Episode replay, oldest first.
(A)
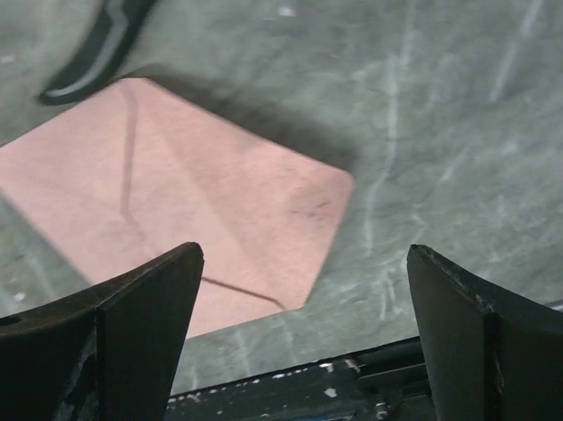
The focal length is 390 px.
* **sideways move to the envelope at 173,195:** Left: 8 centimeters.
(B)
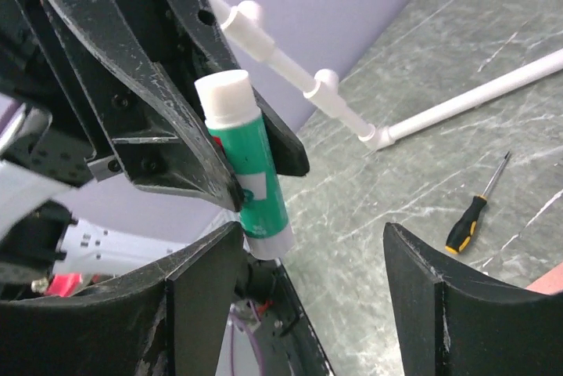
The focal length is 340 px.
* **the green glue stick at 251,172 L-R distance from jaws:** Left: 2 centimeters.
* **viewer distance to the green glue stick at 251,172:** 12 centimeters.
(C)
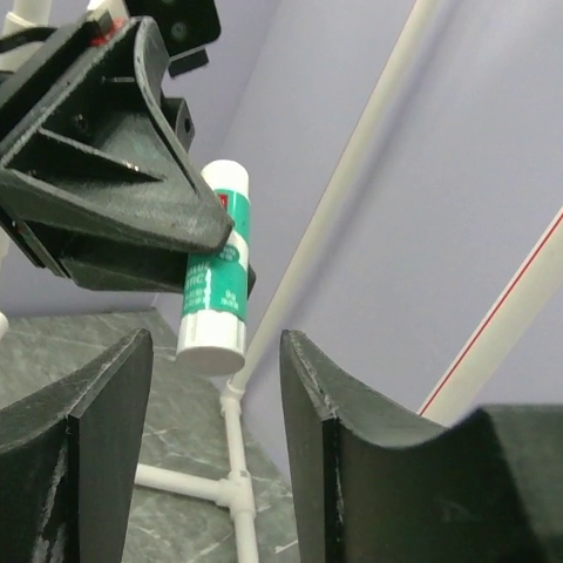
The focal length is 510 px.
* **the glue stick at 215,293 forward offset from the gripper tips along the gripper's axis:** 1 centimeter.
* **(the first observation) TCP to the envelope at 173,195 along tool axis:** 6 centimeters.
